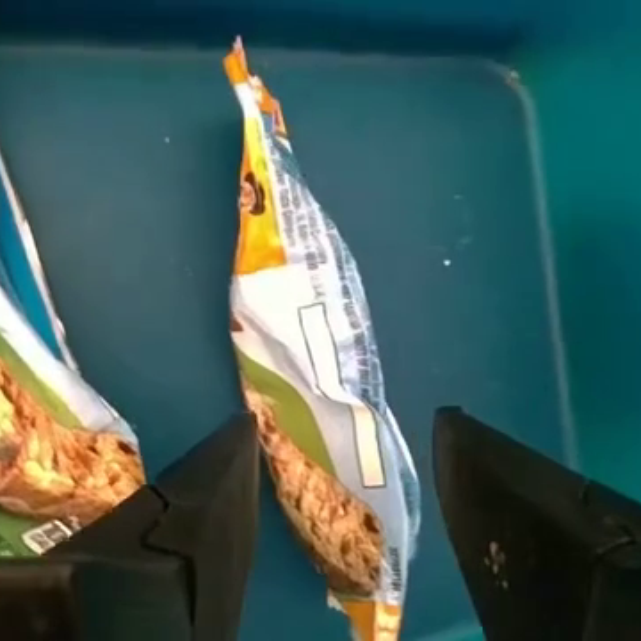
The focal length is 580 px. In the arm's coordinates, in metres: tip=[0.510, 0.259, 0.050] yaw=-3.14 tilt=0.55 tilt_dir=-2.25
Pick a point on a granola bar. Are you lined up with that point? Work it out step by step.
Granola bar: pixel (310, 385)
Going straight down, the gripper lands at: (312, 420)
Offset right in the image ≈ -0.001 m
Offset up in the image ≈ 0.007 m
Image right, in the arm's axes = (cos(yaw), sin(yaw)) = (cos(-3.14), sin(-3.14)) = (-1.000, -0.002)
Image up, in the arm's axes = (-sin(yaw), cos(yaw)) = (0.002, -1.000)
Move = offset right · image right + offset up · image up = -0.001 · (-1.000, -0.002) + 0.007 · (0.002, -1.000) = (0.001, -0.007) m
New position = tip + move = (0.510, 0.259) + (0.001, -0.007) = (0.511, 0.252) m
Length of the move = √(0.001² + (-0.007)²) = 0.007 m
Lined up (within 0.02 m)? 0.007 < 0.02, so yes
